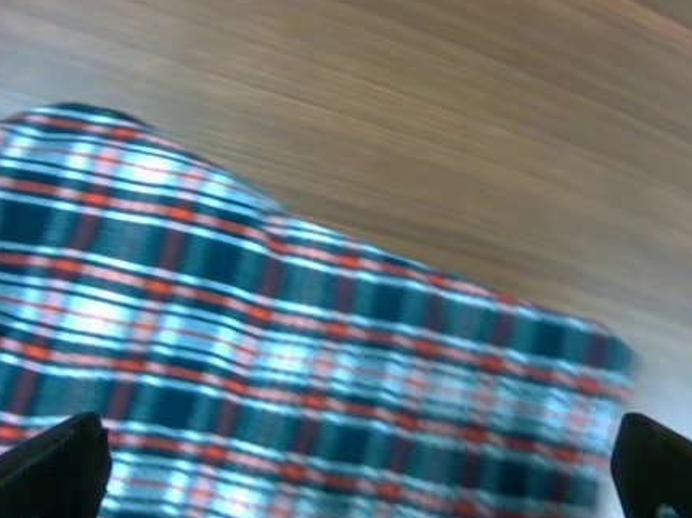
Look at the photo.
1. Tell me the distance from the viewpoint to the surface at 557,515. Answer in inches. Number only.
10.3
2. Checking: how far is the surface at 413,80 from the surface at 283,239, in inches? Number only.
5.8
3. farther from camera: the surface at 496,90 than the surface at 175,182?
yes
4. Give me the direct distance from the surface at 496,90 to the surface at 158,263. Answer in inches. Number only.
9.6
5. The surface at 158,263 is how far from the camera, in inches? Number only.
9.4
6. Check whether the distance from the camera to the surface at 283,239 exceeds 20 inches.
no
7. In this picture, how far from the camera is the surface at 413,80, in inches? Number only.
13.0
